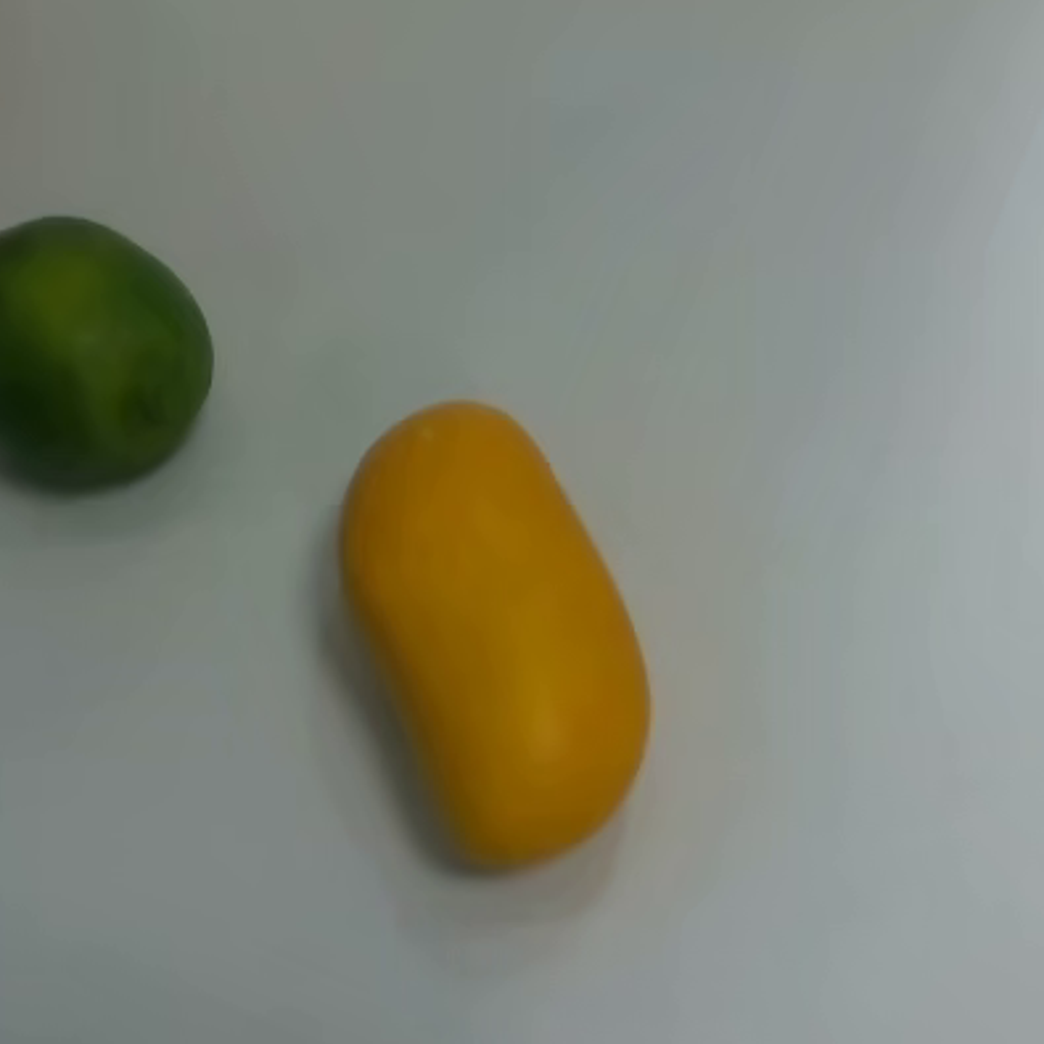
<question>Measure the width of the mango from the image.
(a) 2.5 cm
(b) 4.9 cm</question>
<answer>b</answer>
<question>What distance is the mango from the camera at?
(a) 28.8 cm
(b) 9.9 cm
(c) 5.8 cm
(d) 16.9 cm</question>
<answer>a</answer>
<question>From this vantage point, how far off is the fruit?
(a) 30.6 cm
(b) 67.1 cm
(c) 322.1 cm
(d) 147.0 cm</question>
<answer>a</answer>
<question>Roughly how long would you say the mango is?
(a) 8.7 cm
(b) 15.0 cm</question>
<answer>a</answer>
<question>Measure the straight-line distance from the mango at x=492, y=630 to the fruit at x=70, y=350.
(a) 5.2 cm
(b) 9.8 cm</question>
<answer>b</answer>
